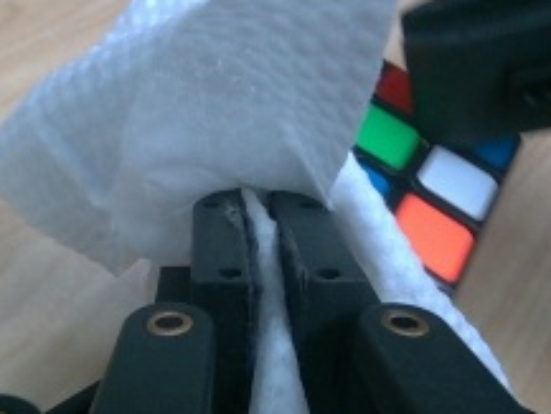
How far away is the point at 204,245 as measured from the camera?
3.09 inches

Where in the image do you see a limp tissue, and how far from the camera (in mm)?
(224, 115), 84 mm

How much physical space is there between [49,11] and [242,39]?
156mm

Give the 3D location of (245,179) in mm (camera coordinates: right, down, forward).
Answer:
(-5, -5, 90)

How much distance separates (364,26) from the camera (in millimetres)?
75

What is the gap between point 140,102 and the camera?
0.084 m

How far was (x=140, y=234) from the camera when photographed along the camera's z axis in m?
0.097

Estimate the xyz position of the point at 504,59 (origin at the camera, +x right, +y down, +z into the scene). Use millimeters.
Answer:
(42, -28, 110)

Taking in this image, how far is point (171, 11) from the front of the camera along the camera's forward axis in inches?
3.43

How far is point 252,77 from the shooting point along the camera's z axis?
0.081 m

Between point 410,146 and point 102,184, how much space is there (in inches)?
2.60

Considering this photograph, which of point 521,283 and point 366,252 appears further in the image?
point 521,283

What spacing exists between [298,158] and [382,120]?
1.80 inches

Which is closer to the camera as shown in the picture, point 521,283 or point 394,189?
point 394,189

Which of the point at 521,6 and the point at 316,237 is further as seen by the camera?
the point at 521,6

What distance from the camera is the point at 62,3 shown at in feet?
0.678

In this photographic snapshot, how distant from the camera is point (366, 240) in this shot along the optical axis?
0.086 meters
